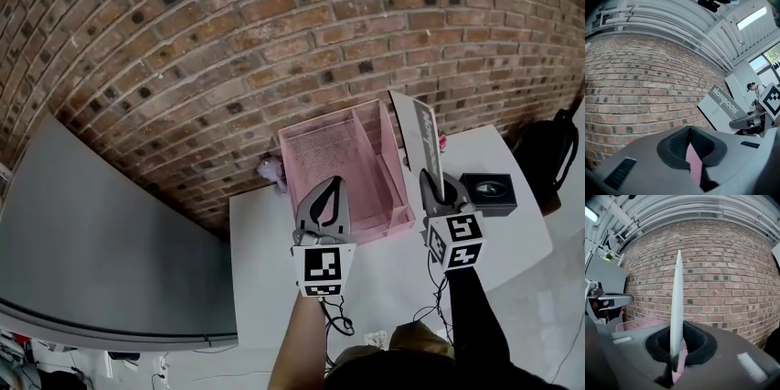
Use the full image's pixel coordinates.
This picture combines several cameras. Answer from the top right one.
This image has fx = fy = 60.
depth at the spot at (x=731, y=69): 178.4 cm
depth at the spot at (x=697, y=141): 7.9 cm
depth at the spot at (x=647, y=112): 33.2 cm
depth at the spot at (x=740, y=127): 11.2 cm
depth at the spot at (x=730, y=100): 15.8 cm
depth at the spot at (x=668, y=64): 56.5 cm
